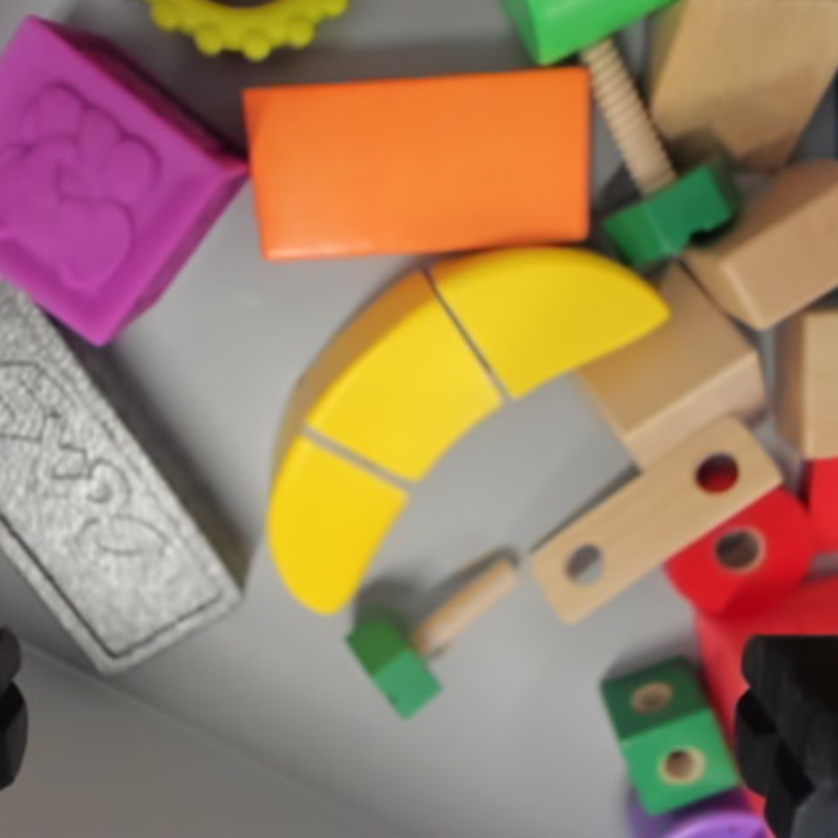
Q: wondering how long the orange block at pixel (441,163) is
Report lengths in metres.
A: 0.091 m
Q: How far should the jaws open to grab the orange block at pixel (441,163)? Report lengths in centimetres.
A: 4.5 cm
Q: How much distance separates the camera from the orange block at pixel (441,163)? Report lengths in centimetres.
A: 24.4 cm
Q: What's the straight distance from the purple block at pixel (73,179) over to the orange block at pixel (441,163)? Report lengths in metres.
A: 0.093 m
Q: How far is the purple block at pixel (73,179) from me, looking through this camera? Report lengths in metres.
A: 0.214 m
